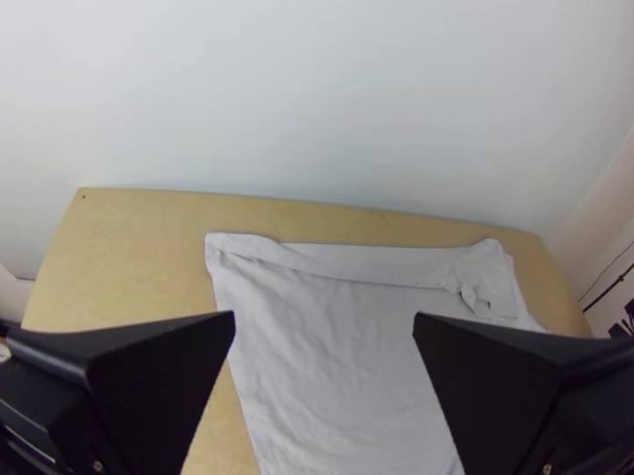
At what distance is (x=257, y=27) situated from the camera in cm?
33.8

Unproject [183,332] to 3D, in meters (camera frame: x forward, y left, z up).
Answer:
(0.071, 0.035, -0.024)

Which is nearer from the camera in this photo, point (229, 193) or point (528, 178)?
point (229, 193)

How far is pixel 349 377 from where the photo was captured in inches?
14.21

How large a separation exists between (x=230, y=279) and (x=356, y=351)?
0.662ft

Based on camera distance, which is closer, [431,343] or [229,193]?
[431,343]

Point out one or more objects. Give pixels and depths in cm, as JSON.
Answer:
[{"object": "shirt", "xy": [335, 360], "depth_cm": 37.5}]

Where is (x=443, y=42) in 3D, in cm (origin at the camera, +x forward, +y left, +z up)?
(38.5, -20.1, 31.6)

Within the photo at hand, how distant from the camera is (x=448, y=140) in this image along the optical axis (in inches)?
21.28

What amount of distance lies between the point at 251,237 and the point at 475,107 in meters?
0.48

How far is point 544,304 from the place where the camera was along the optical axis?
571 millimetres

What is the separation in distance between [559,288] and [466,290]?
403mm

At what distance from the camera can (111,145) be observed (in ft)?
1.36

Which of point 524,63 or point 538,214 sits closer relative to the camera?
point 524,63

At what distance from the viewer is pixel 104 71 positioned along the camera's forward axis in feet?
1.04

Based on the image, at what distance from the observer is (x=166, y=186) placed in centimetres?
50.7

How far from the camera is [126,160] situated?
17.48 inches

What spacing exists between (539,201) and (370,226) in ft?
2.00
